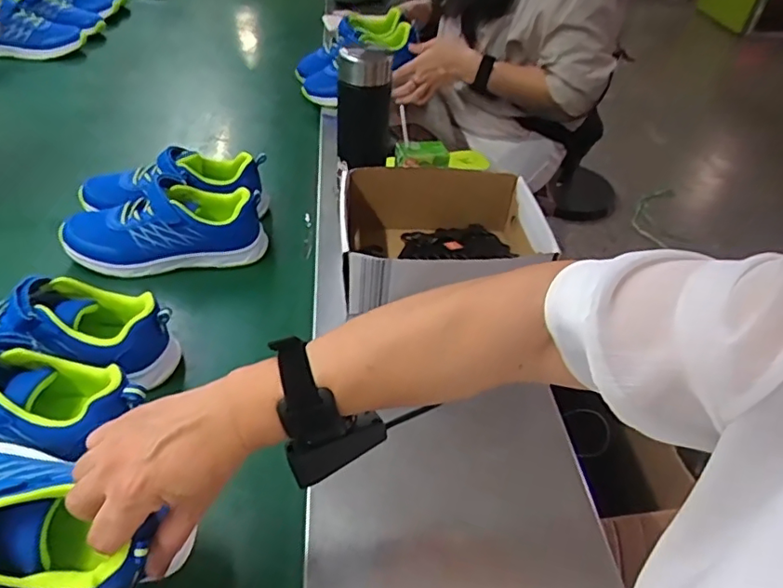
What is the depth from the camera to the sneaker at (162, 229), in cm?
70.5
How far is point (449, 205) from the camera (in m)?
0.64
